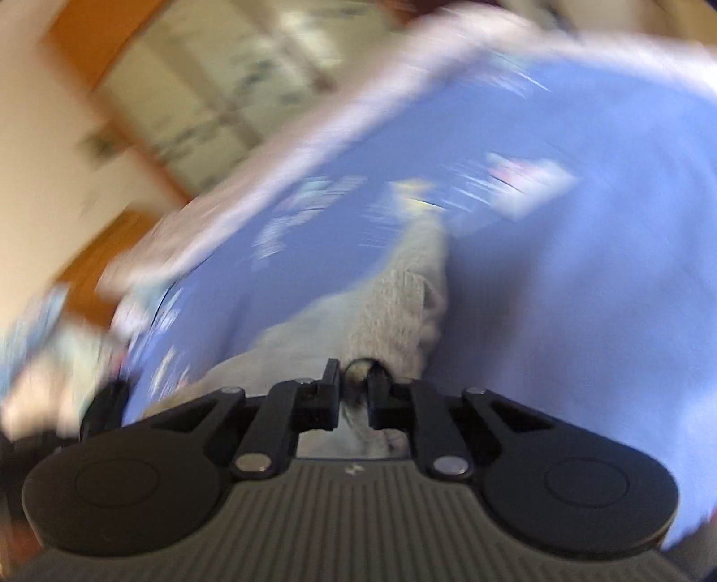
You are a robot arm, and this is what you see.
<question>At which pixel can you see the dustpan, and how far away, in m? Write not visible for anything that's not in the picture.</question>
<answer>not visible</answer>
